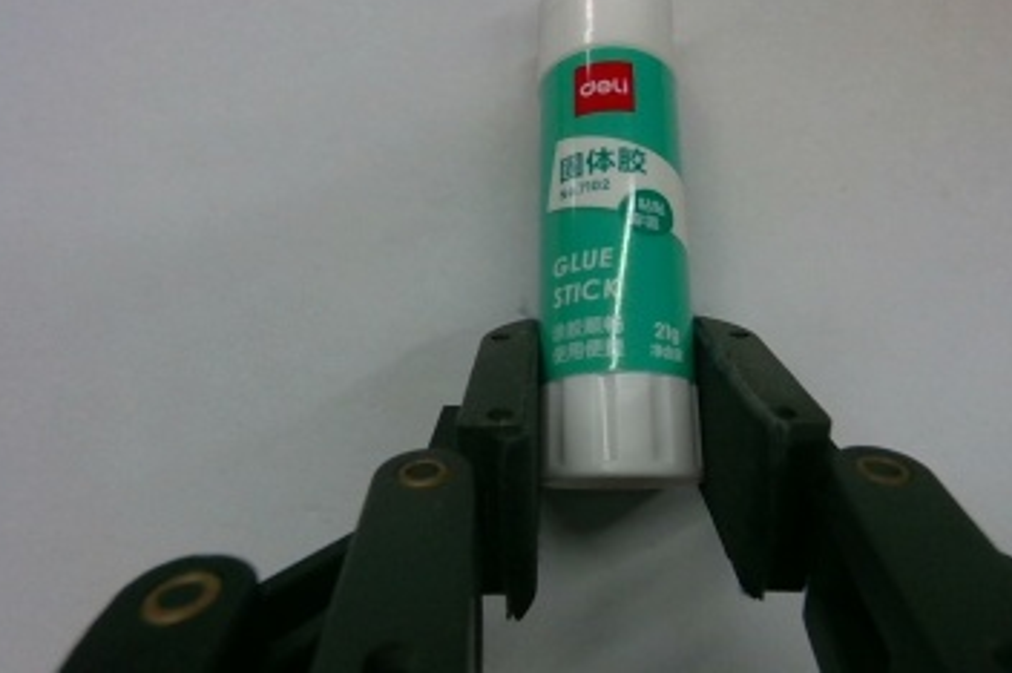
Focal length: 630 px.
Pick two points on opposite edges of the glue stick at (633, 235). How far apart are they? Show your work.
Physical size: about 2.0 cm
Edges: (542, 237), (686, 234)
Size in pixels = sqrt((686 - 542)^2 + (237 - 234)^2) = 144 px
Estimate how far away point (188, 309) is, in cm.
11.8
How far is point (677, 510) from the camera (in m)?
0.11
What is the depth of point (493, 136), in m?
0.13
